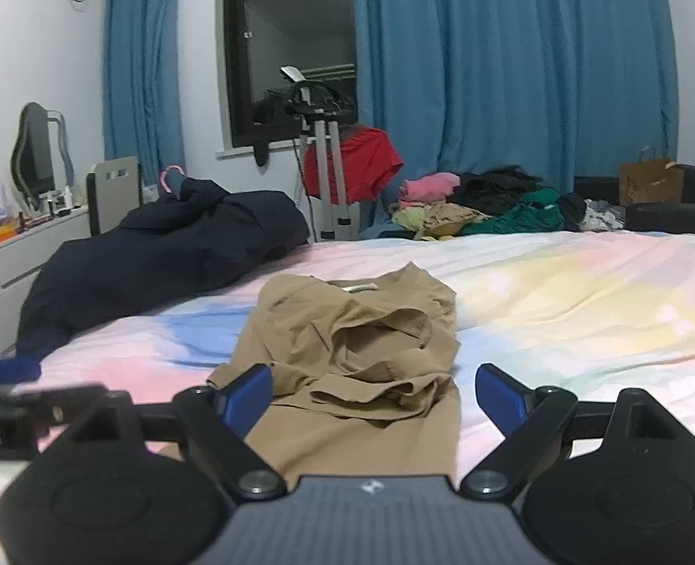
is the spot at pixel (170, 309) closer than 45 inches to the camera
Yes.
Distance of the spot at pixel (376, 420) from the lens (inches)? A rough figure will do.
I'd estimate 13 inches.
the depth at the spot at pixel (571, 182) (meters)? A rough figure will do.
Estimated at 1.58 meters.
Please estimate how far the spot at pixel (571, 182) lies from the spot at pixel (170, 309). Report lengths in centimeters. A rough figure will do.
Around 175 centimeters, point to point.
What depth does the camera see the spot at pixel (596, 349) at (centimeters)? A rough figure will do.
Around 39 centimeters.
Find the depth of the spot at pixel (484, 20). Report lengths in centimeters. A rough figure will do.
The camera is 141 centimeters from the spot at pixel (484, 20).
